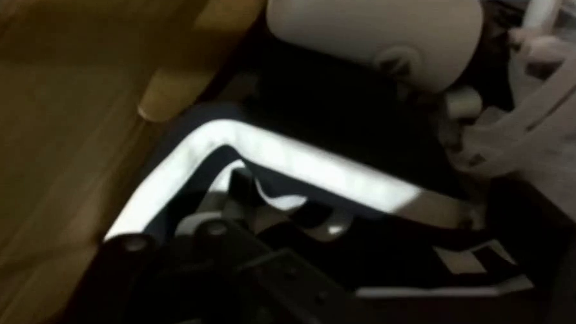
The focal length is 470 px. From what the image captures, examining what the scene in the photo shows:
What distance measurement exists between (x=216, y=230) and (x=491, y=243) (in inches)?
3.84

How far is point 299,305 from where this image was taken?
0.09 m

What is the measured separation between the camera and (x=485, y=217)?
0.16m

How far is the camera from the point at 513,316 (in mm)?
91

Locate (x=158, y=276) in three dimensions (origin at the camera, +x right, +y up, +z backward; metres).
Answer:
(-0.029, -0.026, -0.107)

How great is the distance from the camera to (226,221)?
120mm

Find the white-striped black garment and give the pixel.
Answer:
(316, 162)

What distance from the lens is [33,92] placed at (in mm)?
97

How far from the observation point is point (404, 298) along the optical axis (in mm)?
97

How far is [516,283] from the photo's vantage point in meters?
0.15

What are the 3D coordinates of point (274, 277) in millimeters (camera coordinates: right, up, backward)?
(-3, -22, -93)

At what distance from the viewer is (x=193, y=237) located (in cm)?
11.8
